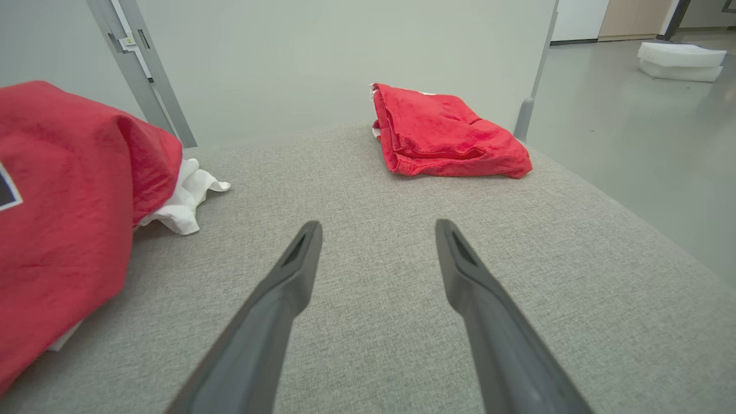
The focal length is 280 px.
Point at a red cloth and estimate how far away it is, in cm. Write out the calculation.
Pixel: (438, 140)
Opposite edges: (380, 129), (509, 132)
Size in pixels = sqrt((509 - 380)^2 + (132 - 129)^2) = 129 px
Real size: about 14.6 cm
Distance = focal length * real size / size in pixels = 280 * 14.6 / 129 = 31.7 cm
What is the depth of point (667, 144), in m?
1.44
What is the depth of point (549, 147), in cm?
149.5
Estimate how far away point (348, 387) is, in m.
0.15
